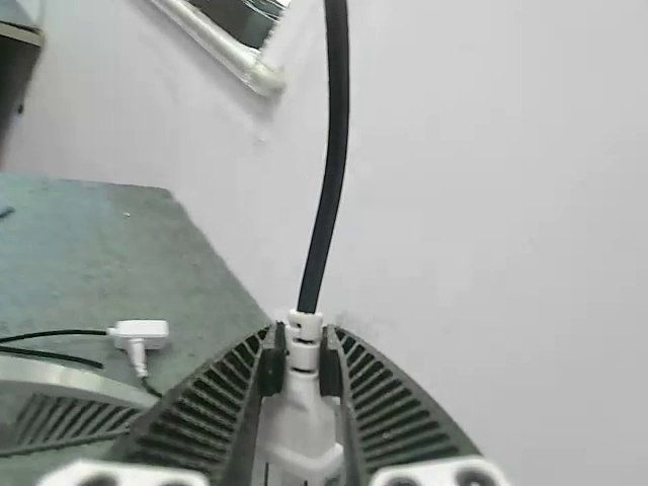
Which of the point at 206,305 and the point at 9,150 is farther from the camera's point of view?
the point at 9,150

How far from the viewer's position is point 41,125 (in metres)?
0.932

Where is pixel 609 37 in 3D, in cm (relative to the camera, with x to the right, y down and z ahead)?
(24.1, -18.0, 39.9)

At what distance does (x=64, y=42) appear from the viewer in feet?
2.811

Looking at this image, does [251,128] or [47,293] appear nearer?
[47,293]

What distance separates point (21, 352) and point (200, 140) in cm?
38.5

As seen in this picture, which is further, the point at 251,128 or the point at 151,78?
the point at 151,78

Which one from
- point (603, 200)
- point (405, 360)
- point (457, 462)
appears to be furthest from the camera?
point (405, 360)

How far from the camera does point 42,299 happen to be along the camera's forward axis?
1.509ft

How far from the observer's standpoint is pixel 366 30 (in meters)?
0.529

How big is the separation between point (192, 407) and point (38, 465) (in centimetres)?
34.5

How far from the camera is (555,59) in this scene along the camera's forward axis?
42.4 centimetres

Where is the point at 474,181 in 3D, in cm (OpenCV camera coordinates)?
(14.3, -6.3, 46.5)

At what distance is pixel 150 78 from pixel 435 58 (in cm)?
47.5

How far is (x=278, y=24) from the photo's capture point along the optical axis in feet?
1.903

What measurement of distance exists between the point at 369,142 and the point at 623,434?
0.380 m

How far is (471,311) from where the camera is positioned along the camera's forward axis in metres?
0.471

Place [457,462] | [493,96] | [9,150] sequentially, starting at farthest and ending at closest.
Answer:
1. [9,150]
2. [493,96]
3. [457,462]

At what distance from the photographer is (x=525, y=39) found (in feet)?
1.434

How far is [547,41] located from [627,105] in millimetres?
95

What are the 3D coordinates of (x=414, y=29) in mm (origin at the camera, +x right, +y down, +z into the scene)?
(87, -232, 497)

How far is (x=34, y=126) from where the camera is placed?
3.112 ft

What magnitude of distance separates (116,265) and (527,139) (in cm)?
47.6
